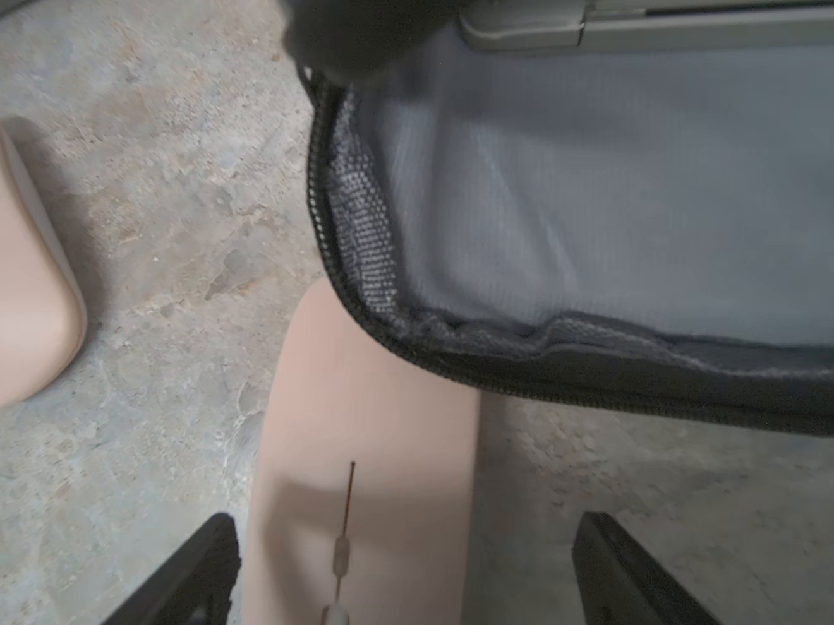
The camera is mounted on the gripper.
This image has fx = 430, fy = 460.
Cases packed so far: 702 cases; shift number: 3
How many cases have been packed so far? 702 cases
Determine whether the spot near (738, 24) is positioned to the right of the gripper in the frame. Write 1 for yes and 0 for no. 1
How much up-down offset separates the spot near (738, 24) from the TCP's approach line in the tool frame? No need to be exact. Up by 4 in
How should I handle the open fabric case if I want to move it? Keep it level and support it from below so nothing inside slides out.
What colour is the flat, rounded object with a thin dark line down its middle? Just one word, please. Pink
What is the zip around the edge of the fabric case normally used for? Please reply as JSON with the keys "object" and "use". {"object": "zip", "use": "opening and closing the case"}
